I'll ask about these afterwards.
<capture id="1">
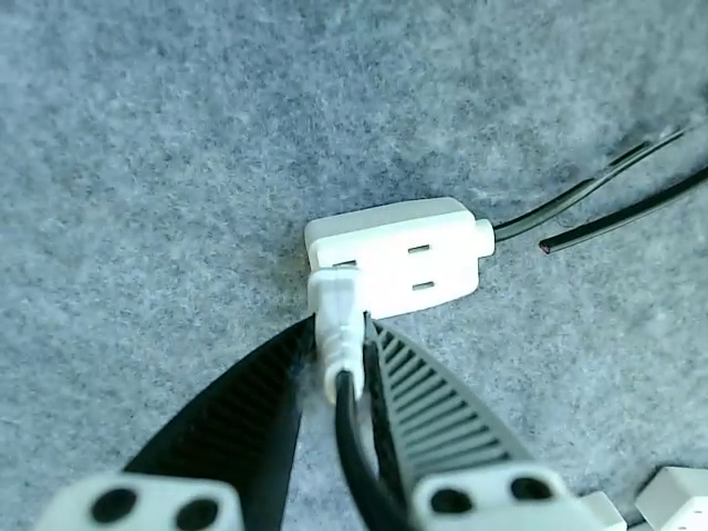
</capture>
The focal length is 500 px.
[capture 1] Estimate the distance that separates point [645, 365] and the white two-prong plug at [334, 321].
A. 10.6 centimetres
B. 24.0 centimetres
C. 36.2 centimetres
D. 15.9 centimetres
D
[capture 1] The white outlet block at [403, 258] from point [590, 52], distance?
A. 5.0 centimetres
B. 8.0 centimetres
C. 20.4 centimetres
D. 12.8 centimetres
B
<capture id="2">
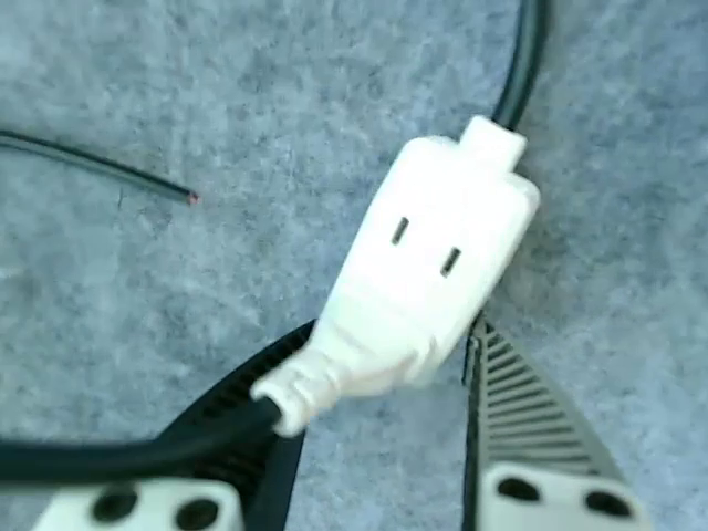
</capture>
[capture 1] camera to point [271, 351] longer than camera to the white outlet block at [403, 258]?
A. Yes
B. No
B
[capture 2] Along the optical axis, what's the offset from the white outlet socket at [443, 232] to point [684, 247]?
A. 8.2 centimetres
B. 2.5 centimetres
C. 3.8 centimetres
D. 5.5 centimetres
B
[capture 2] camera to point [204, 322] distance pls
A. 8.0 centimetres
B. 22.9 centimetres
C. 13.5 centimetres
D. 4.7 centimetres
C
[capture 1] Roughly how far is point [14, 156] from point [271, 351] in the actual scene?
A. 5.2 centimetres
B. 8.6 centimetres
B
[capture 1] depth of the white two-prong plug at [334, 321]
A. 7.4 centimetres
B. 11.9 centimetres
B
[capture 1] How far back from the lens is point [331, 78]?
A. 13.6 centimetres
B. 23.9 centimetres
A
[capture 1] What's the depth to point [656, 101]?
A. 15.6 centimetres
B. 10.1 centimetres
A
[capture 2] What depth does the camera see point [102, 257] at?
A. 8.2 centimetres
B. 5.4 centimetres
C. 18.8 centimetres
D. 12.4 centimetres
D
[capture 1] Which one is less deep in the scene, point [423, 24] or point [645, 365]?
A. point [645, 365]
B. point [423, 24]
B
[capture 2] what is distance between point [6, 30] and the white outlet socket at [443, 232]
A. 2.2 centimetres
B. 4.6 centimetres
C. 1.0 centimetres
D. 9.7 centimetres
D
